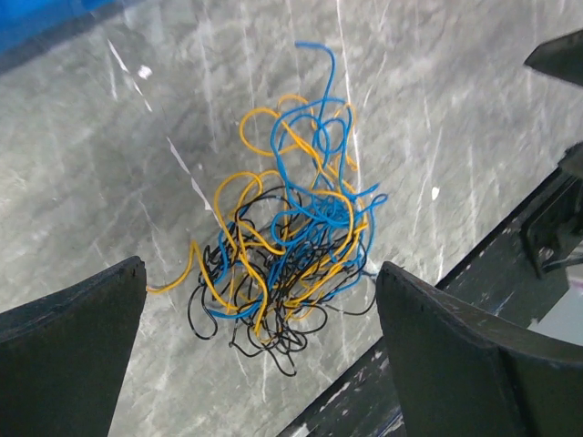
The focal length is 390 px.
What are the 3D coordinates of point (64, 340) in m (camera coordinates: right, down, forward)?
(-0.053, 0.029, 0.089)

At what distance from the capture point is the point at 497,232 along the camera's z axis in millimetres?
390

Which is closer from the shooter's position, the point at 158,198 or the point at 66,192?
the point at 66,192

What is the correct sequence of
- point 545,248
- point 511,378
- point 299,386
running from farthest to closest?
point 545,248 > point 299,386 > point 511,378

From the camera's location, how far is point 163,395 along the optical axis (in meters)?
0.24

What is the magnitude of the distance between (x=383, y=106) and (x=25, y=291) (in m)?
0.27

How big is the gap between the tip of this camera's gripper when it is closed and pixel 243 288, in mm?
116

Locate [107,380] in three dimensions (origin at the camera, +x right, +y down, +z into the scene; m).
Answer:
(-0.054, 0.048, 0.113)

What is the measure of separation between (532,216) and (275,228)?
0.29 metres

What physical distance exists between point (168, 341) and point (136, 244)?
0.212ft

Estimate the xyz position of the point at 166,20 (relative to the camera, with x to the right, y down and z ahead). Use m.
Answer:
(-0.072, -0.113, 0.221)

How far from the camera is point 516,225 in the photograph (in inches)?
15.64

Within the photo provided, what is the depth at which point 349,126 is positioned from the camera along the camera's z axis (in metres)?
0.29

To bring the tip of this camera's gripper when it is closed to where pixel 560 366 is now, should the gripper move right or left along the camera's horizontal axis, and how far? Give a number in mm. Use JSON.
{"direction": "right", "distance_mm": 48}

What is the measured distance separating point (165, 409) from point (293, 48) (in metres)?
0.25

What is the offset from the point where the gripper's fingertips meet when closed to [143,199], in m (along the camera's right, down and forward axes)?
(-0.074, -0.029, 0.076)

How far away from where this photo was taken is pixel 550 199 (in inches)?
16.36

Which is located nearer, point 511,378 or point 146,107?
point 511,378

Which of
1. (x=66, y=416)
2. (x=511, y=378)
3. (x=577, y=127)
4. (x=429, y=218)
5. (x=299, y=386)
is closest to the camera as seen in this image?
(x=511, y=378)

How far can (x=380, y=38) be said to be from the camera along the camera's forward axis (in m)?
0.29

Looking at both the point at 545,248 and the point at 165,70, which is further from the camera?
the point at 545,248

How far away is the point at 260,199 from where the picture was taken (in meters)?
0.26

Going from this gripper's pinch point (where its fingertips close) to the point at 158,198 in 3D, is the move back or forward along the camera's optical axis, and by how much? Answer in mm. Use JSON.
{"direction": "forward", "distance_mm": 80}

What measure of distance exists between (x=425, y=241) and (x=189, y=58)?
236 millimetres

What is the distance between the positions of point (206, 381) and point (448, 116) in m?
0.28

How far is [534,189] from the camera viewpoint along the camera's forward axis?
0.41 m

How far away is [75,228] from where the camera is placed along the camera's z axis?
0.21m
